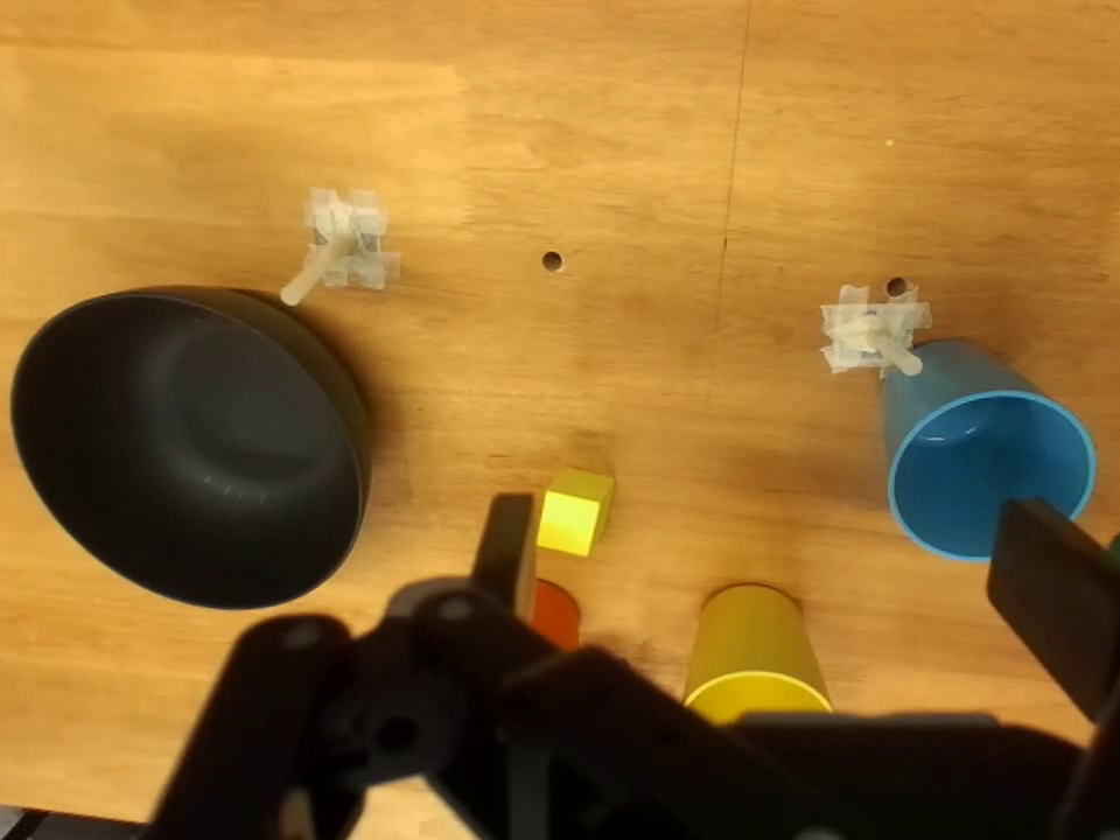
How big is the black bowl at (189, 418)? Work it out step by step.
Real span ≈ 17.2 cm
Edge pixels: (15, 440), (369, 453)
Span in pixels = sqrt((369 - 15)^2 + (453 - 440)^2) = 354 px
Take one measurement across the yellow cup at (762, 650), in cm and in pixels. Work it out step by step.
Real span ≈ 6.1 cm
Edge pixels: (691, 659), (809, 645)
Span in pixels = sqrt((809 - 691)^2 + (659 - 645)^2) = 119 px
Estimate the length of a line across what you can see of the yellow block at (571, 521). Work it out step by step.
Real span ≈ 4.2 cm
Edge pixels: (565, 551), (583, 471)
Span in pixels = sqrt((583 - 565)^2 + (551 - 471)^2) = 82 px
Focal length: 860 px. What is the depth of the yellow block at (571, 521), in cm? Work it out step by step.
Depth = focal length * real span / span in pixels = 860 * 4.2 / 82 = 44.0 cm
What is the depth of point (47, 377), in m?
0.40
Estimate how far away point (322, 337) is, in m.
0.44
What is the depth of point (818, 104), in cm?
36.1
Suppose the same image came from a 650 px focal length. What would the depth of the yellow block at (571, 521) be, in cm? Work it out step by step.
Depth = focal length * real span / span in pixels = 650 * 4.2 / 82 = 33.3 cm
